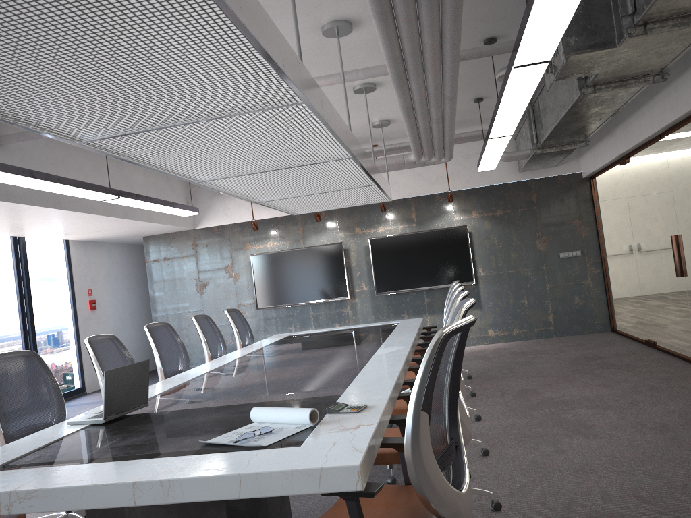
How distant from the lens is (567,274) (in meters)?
9.44

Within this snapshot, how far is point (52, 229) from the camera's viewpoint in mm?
8330

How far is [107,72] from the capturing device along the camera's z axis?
2.44 metres

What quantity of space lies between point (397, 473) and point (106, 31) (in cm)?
322

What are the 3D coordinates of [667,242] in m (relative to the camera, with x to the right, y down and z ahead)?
(3.53, -0.18, 6.58)

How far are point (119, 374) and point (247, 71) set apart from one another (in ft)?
5.88

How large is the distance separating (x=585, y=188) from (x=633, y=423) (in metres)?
5.70

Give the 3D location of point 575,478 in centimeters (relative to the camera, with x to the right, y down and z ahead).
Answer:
(137, 131, 356)

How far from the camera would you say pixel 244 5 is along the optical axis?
2155mm

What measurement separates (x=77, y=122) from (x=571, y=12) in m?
2.46

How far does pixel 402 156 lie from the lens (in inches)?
319

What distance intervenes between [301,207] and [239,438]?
5.34 metres

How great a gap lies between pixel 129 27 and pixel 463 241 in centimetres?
799

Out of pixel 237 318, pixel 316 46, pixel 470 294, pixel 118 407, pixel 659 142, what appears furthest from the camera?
pixel 470 294

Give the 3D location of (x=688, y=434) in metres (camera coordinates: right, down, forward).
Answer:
(2.35, 1.20, 4.10)

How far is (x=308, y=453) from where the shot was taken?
7.05 feet

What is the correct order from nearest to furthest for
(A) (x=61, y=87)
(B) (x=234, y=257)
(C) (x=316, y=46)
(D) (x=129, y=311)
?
(A) (x=61, y=87), (C) (x=316, y=46), (B) (x=234, y=257), (D) (x=129, y=311)

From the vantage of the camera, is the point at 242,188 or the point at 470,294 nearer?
the point at 242,188

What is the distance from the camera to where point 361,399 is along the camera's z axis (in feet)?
9.73

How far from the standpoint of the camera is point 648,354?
23.3 ft

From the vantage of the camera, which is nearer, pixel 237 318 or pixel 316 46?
pixel 316 46

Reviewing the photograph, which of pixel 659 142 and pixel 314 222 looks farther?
pixel 314 222

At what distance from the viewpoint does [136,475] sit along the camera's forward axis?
215 cm
